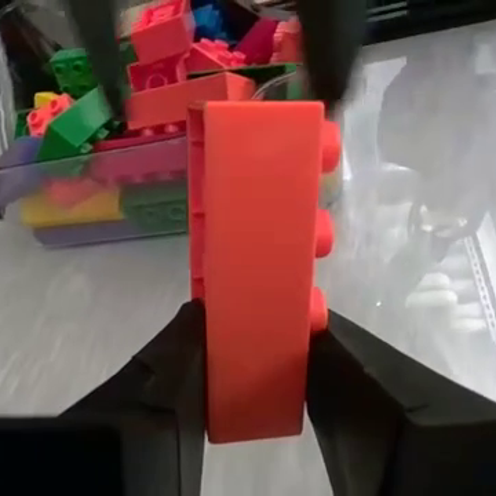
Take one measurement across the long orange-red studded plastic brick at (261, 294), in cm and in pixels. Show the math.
Physical span ≈ 6.7 cm
Edges: (261, 101), (261, 438)
Span in pixels = 438 − 101 = 337 px
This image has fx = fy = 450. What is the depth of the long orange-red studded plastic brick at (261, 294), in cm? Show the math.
Distance = focal length × physical span / span in pixels = 450 × 6.7 / 337 = 8.9 cm
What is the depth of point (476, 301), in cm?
21.2
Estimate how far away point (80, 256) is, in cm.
31.4
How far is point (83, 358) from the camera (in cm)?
26.2
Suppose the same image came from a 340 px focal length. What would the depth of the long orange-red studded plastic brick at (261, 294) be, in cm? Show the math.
Distance = focal length × physical span / span in pixels = 340 × 6.7 / 337 = 6.8 cm
